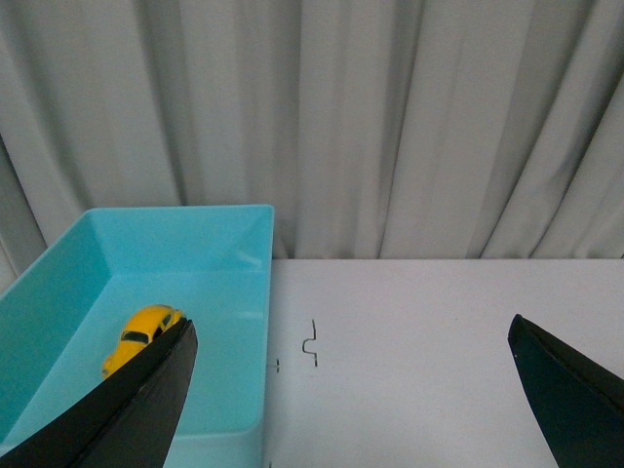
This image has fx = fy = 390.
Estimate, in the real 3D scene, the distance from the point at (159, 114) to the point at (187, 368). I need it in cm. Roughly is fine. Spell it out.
Forty-one centimetres

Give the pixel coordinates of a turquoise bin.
(249, 321)

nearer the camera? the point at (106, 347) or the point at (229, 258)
The point at (106, 347)

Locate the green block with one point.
Not found

